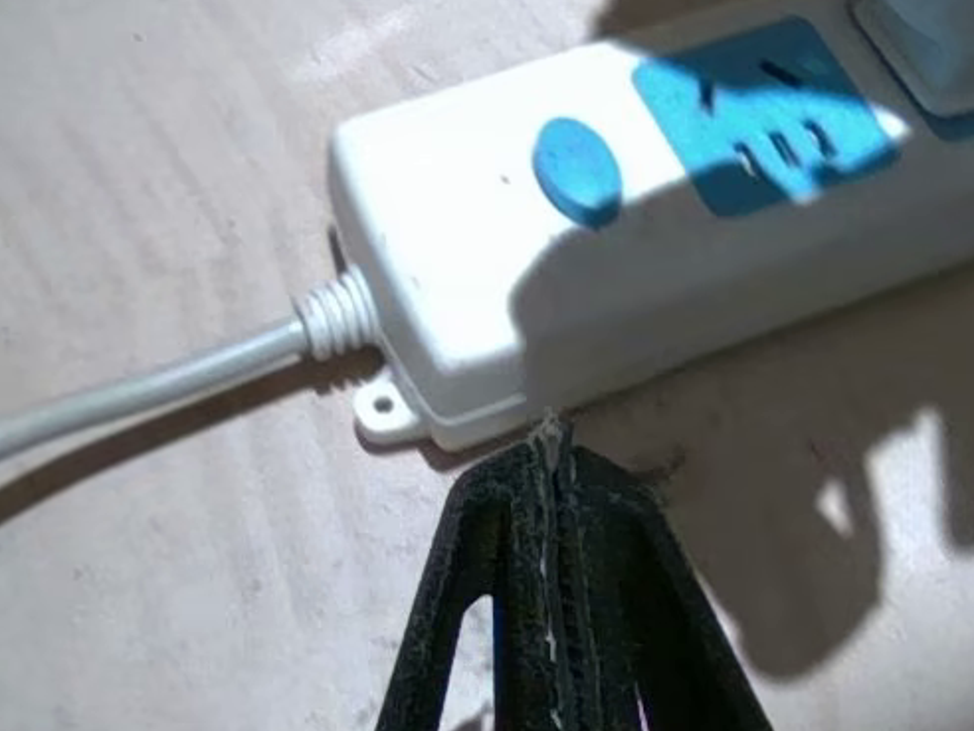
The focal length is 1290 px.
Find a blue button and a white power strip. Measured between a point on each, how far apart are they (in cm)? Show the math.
Blue button: pixel (577, 163), depth ≈ 18.7 cm
White power strip: pixel (691, 183), depth ≈ 19.0 cm
Gap across the image ≈ 1.7 cm
Depth gap = 19.0 − 18.7 = 0.3 cm
Distance = √(gap across the image² + depth gap²) = √(1.7² + 0.3²) = 1.7 cm
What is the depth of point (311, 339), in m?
0.216
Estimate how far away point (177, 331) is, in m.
0.228
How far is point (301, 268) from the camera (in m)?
0.233
